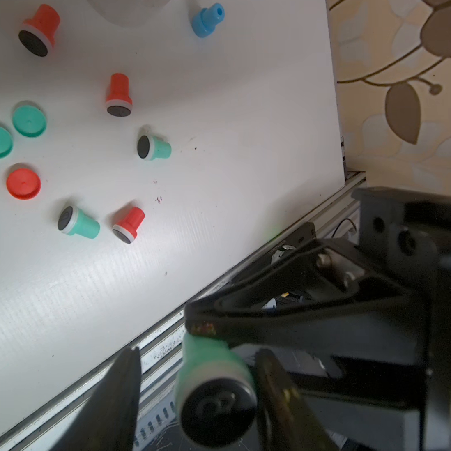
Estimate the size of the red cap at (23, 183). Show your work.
Actual span ≈ 2.7 cm
Edge pixels: (23, 168), (23, 199)
Span in the image = 199 − 168 = 31 px
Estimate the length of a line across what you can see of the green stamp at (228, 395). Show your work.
Actual span ≈ 2.5 cm
Edge pixels: (175, 386), (257, 400)
Span in the image = √((257 − 175)² + (400 − 386)²) = 83 px
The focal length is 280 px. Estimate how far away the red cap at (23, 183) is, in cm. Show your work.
Depth = focal length × actual span / span in the image = 280 × 2.7 / 31 = 24.4 cm
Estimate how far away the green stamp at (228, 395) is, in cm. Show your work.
Depth = focal length × actual span / span in the image = 280 × 2.5 / 83 = 8.4 cm
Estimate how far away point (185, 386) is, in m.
0.085
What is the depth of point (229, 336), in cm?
10.5
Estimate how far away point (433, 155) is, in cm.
50.5
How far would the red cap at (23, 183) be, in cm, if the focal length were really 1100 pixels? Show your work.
Depth = focal length × actual span / span in the image = 1100 × 2.7 / 31 = 95.8 cm
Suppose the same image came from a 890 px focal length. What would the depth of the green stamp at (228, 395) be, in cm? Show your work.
Depth = focal length × actual span / span in the image = 890 × 2.5 / 83 = 26.8 cm
